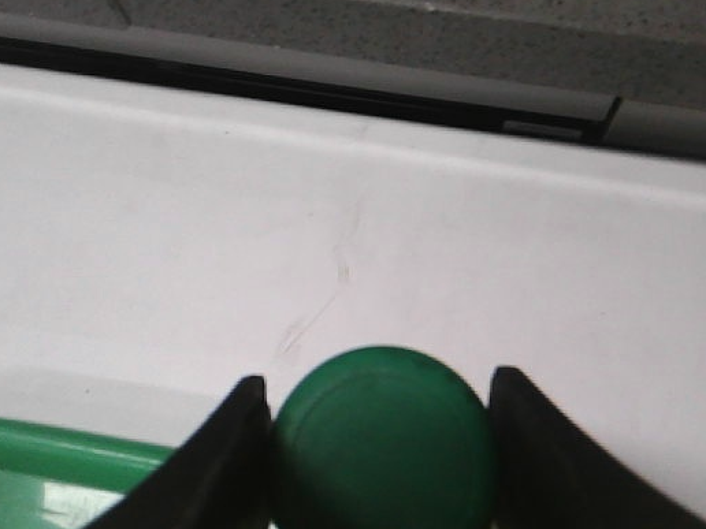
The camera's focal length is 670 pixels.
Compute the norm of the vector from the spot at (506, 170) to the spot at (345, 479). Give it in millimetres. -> roughly 254 mm
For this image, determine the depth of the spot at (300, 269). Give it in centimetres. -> roughly 32.3 cm
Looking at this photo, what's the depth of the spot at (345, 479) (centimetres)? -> roughly 10.3 cm
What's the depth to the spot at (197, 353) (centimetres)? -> roughly 31.3 cm
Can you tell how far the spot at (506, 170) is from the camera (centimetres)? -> roughly 33.1 cm
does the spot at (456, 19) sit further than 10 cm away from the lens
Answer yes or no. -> yes
